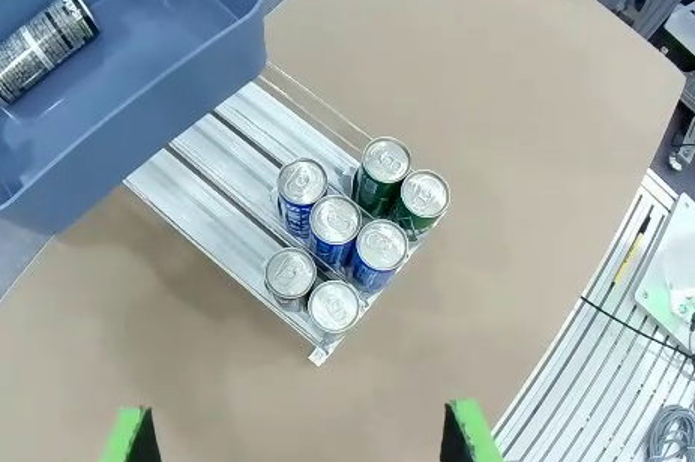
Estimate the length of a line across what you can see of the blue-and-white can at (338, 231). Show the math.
Actual size: about 4.6 cm
Opposite edges: (311, 221), (354, 237)
Size in pixels = sqrt((354 - 311)^2 + (237 - 221)^2) = 46 px
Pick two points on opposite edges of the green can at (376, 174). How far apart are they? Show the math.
Actual size: about 4.5 cm
Opposite edges: (360, 167), (399, 184)
Size in pixels = sqrt((399 - 360)^2 + (184 - 167)^2) = 43 px
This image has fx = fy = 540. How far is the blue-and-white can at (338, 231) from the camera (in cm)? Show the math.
Depth = focal length * actual size / size in pixels = 540 * 4.6 / 46 = 54.0 cm
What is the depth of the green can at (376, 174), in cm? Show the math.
Depth = focal length * actual size / size in pixels = 540 * 4.5 / 43 = 56.5 cm
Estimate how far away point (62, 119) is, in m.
0.49
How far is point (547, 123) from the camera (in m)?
0.72
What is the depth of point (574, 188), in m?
0.69
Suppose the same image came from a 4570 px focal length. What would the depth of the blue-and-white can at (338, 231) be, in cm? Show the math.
Depth = focal length * actual size / size in pixels = 4570 * 4.6 / 46 = 457.0 cm
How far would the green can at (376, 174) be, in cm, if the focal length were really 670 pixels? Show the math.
Depth = focal length * actual size / size in pixels = 670 * 4.5 / 43 = 70.1 cm
